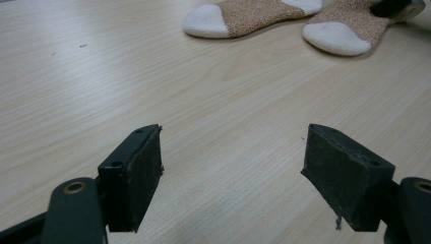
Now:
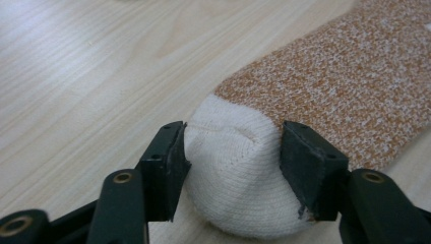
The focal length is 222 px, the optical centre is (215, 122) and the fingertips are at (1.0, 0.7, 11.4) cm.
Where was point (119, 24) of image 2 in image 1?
[195, 56]
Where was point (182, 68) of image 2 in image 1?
[240, 90]
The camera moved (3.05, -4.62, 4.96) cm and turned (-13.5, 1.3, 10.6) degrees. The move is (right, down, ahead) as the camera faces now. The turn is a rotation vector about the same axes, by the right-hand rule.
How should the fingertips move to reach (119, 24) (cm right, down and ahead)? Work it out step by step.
Match in image 1: (195, 56)
Lens distortion: small
With the camera's turn undone = (195, 56) rotated by (13.5, -1.3, -10.6) degrees = (169, 0)
Disparity in x = 169 - 119 = 50 px
Pixels from centre = 169 - 215 = -46 px
Depth = (focal length * move right - pixels from centre * move ahead) / disparity = (222 * 3.05 - (-46) * 4.96) / 50 = (677.1 - (-228.16)) / 50 = 905.26 / 50 = 18.1 cm
Right of the camera = (x - centre x) * depth / focal length = (119 - 215) * 18.1 / 222 = -7.8 cm
Down from the camera = (y - centre y) * depth / focal length = (24 - 122) * 18.1 / 222 = -8.0 cm
From the fingertips = (right, down, depth) - fingertips = (-7.8, -8.0, 18.1) - (1.0, 0.7, 11.4) = (-8.8, -8.7, 6.7) cm
Is that point where the fingertips would close? no
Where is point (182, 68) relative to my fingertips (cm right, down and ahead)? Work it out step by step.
Match in image 1: (240, 90)
Lens distortion: small
With the camera's turn undone = (240, 90) rotated by (13.5, -1.3, -10.6) degrees = (225, 30)
Disparity in x = 225 - 182 = 43 px
Pixels from centre = 225 - 215 = 10 px
Depth = (focal length * move right - pixels from centre * move ahead) / disparity = (222 * 3.05 - 10 * 4.96) / 43 = (677.1 - 49.6) / 43 = 627.5 / 43 = 14.6 cm
Right of the camera = (x - centre x) * depth / focal length = (182 - 215) * 14.6 / 222 = -2.2 cm
Down from the camera = (y - centre y) * depth / focal length = (68 - 122) * 14.6 / 222 = -3.6 cm
From the fingertips = (right, down, depth) - fingertips = (-2.2, -3.6, 14.6) - (1.0, 0.7, 11.4) = (-3.2, -4.3, 3.2) cm
Is that point where the fingertips would close? no
